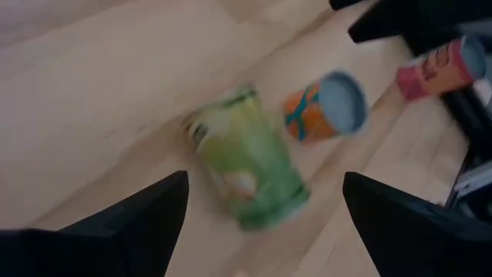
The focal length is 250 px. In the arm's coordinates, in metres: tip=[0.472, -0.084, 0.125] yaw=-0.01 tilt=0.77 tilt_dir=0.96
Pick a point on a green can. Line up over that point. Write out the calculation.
Green can: at (250, 177)
Where the gripper would land: (189, 196)
Error right in the image ≈ 0.025 m
Error up in the image ≈ 0.012 m
Image right, in the arm's axes = (cos(yaw), sin(yaw)) = (cos(-0.01), sin(-0.01)) = (1.000, -0.010)
Image up, in the arm's axes = (-sin(yaw), cos(yaw)) = (0.010, 1.000)
Move = error right × image right + error up × image up = 0.025 × (1.000, -0.010) + 0.012 × (0.010, 1.000) = (0.025, 0.012) m
New position = tip + move = (0.472, -0.084) + (0.025, 0.012) = (0.497, -0.072) m
Length of the move = √(0.025² + 0.012²) = 0.028 m
Lined up already (within 0.02 m)? 0.028 ≥ 0.02, so no
